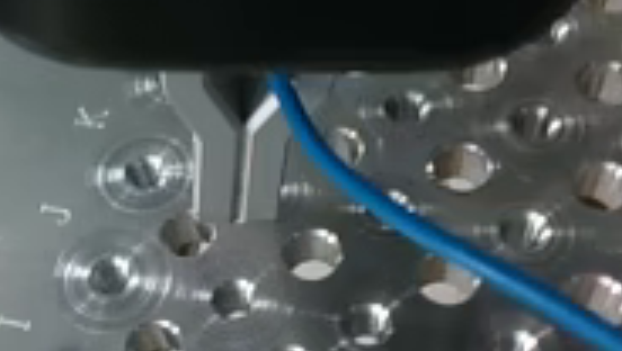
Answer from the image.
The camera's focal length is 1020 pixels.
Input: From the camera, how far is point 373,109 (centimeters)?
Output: 17.5 centimeters
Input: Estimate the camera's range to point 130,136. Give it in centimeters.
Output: 17.4 centimeters
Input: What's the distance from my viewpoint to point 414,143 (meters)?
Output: 0.171 meters
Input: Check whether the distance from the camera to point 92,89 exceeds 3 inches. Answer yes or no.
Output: yes
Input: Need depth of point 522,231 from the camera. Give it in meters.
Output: 0.162 meters
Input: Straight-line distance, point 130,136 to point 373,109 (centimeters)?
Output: 4.1 centimeters
